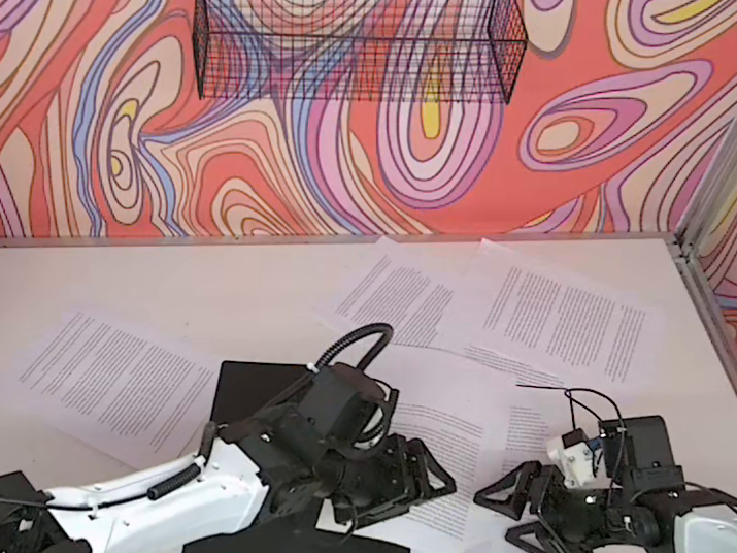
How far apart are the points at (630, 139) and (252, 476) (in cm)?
87.2
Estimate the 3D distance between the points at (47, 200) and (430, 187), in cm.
61.5
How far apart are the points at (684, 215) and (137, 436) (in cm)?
95.4
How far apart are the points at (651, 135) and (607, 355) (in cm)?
34.6
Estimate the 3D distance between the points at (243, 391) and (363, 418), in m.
0.40
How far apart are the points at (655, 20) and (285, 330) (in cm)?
65.5
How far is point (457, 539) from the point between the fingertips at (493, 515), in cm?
5.1
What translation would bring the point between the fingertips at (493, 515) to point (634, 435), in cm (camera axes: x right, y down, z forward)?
9.6, -11.9, -16.0
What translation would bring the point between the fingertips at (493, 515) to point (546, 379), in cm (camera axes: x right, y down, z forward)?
12.1, -14.6, 17.4
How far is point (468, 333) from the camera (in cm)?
112.7
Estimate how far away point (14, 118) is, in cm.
109.8
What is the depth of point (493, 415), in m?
1.01
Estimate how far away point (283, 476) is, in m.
0.61
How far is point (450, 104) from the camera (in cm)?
110.7
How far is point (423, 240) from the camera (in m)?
1.26
